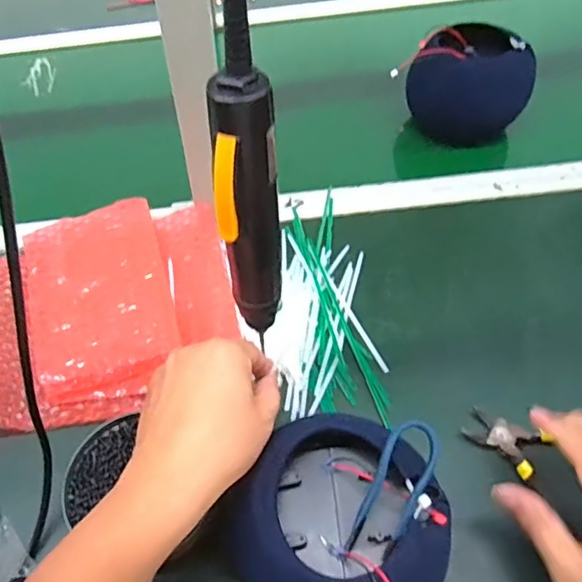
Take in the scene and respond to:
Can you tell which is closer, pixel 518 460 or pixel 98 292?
pixel 518 460

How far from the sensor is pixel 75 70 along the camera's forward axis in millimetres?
788

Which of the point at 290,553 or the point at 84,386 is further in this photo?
the point at 84,386

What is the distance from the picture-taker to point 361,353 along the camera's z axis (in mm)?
480

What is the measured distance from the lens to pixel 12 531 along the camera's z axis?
1.250 ft

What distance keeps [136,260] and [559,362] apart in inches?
15.19

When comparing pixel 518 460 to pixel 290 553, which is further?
pixel 518 460

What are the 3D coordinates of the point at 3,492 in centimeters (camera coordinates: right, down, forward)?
(-22.7, 15.9, 39.9)

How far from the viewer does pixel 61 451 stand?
1.334 ft

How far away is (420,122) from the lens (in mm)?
685

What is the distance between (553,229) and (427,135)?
0.196m

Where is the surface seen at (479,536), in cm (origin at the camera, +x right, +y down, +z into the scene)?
(13.1, 17.3, 38.7)

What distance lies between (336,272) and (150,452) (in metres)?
0.290

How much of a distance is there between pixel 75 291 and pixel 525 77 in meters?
0.539

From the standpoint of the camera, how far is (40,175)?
0.682 m

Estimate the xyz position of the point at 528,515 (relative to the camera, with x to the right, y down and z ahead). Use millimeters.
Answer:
(146, 141, 347)

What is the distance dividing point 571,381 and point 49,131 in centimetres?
64.7

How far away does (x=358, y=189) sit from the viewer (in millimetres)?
618

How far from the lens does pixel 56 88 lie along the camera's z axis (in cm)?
77.2

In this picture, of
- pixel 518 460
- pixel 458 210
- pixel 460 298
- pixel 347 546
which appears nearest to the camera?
pixel 347 546

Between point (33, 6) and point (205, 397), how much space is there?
1024mm

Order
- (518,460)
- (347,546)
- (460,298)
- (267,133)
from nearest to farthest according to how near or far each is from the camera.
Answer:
(267,133), (347,546), (518,460), (460,298)

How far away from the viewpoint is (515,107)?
0.655 meters
